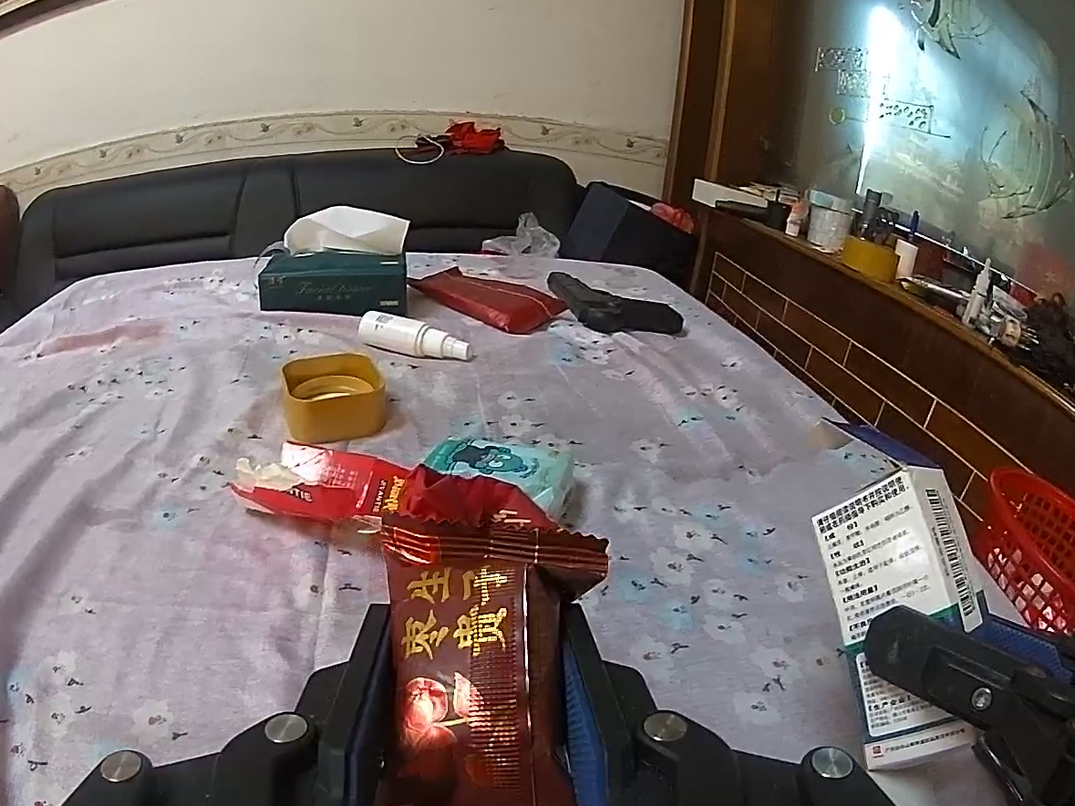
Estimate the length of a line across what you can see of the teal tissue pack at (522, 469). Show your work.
True size ≈ 7.3 cm
Endpoints: (448, 439), (571, 489)
Size in the image = √((571 - 448)² + (489 - 439)²) = 133 px
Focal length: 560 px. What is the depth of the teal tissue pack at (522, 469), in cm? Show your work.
Depth = focal length · true size / size in the image = 560 · 7.3 / 133 = 30.7 cm
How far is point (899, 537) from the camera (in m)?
0.114
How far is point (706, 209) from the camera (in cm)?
127.5
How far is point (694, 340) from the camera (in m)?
0.546
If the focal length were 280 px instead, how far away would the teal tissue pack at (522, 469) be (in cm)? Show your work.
Depth = focal length · true size / size in the image = 280 · 7.3 / 133 = 15.4 cm
